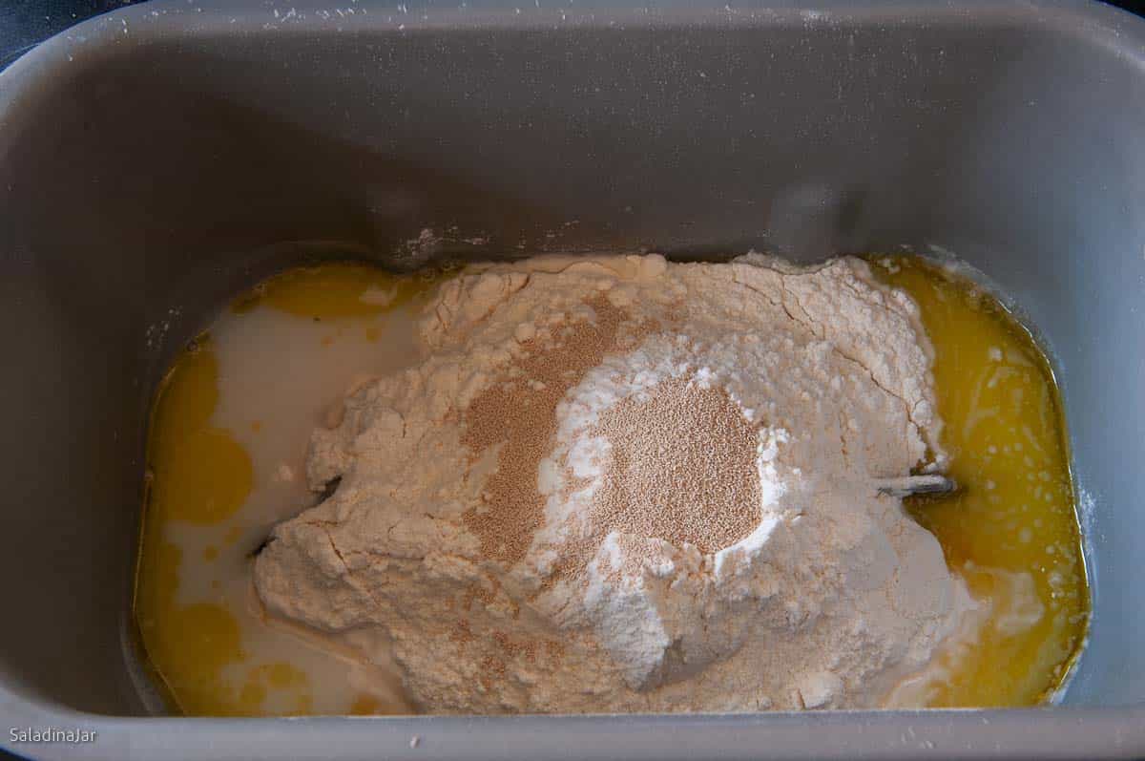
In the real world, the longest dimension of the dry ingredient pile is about 14.8 cm.
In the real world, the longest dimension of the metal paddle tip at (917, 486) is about 1.8 cm.
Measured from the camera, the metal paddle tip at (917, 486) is 34.6 cm away.
